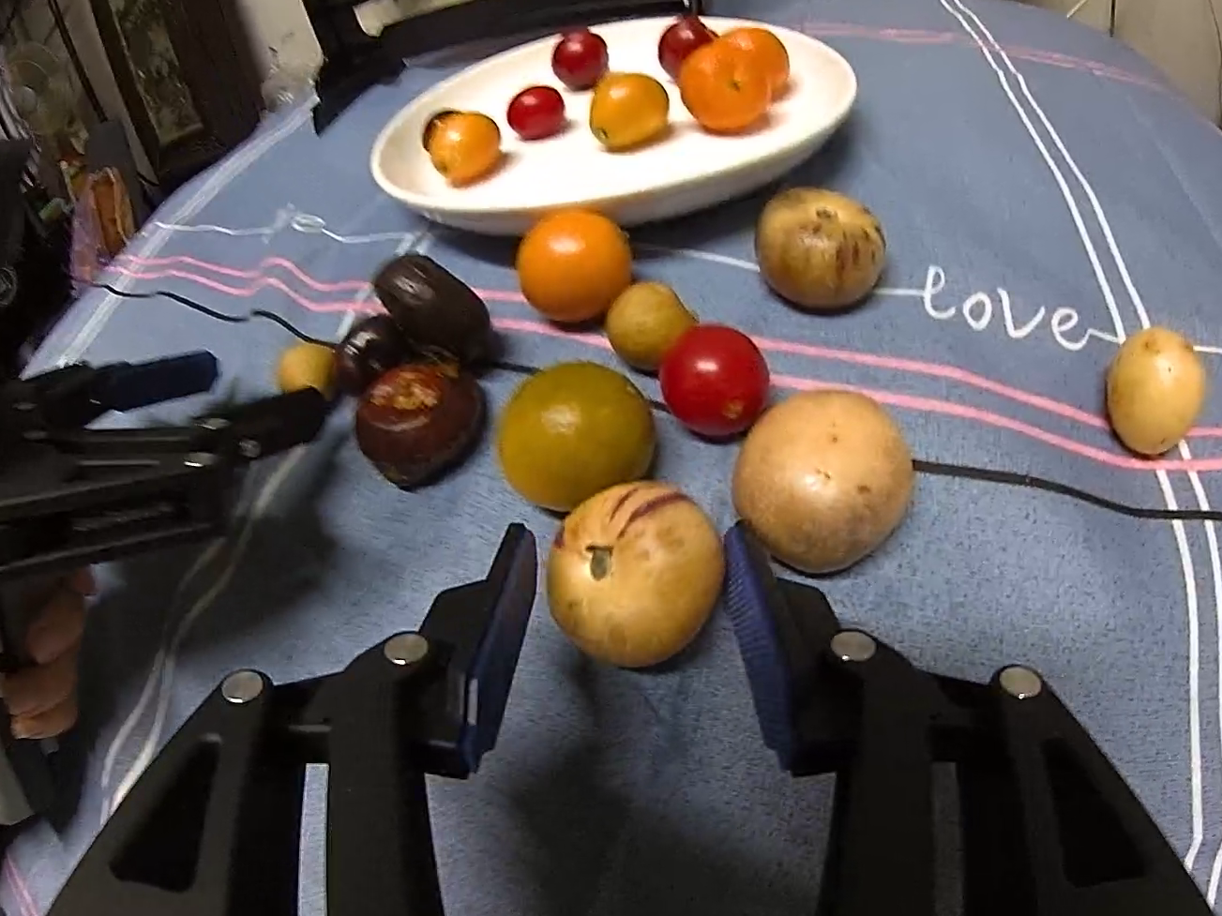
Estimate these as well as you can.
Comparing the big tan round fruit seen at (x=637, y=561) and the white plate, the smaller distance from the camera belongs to the big tan round fruit.
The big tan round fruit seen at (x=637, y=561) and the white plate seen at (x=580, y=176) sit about 20.6 centimetres from each other.
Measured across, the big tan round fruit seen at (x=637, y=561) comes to 3.8 centimetres.
